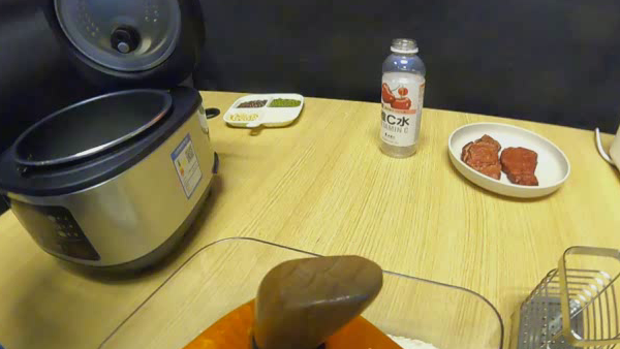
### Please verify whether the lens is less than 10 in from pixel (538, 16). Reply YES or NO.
NO

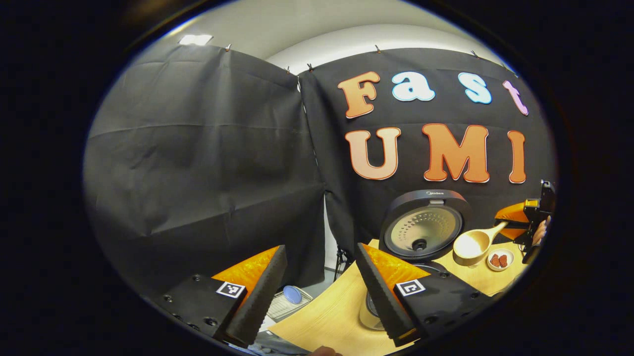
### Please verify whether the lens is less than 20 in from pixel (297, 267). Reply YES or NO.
NO

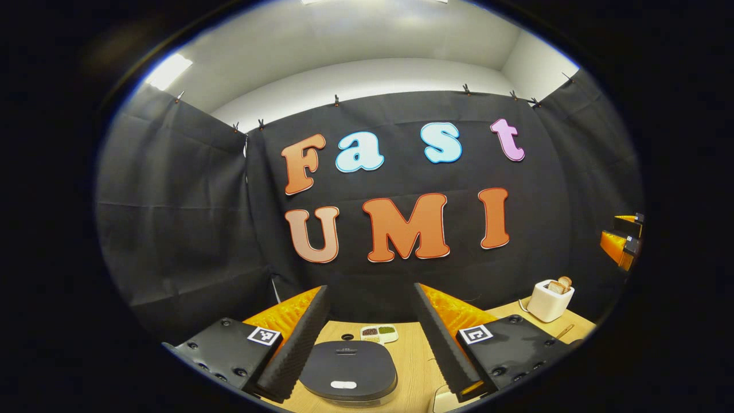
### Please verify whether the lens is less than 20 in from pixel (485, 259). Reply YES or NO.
NO

